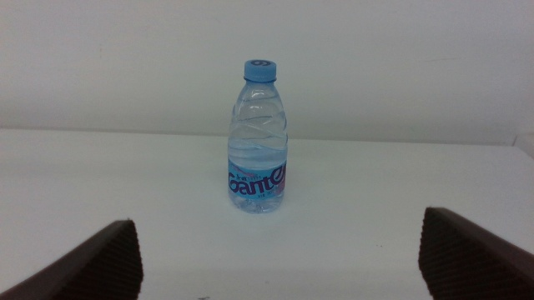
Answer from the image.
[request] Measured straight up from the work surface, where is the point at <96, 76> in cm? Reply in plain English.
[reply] It's 7.4 centimeters up.
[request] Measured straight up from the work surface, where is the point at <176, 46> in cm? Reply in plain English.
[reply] Its height is 13.0 centimeters.
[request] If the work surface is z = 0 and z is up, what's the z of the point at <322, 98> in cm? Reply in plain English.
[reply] It's 5.8 centimeters up.
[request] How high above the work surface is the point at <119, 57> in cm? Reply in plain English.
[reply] Its height is 10.8 centimeters.
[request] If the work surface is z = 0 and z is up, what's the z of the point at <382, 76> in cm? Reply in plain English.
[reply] It's 10.4 centimeters up.
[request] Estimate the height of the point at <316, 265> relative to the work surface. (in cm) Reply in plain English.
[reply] Its height is 0.0 centimeters.
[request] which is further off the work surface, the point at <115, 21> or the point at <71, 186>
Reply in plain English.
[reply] The point at <115, 21> is higher.
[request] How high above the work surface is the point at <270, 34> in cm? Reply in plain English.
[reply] It's 15.9 centimeters up.
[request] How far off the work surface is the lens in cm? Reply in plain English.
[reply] The camera is at 26.9 centimeters.
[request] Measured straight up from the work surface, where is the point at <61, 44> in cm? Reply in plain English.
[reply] It's 12.2 centimeters up.
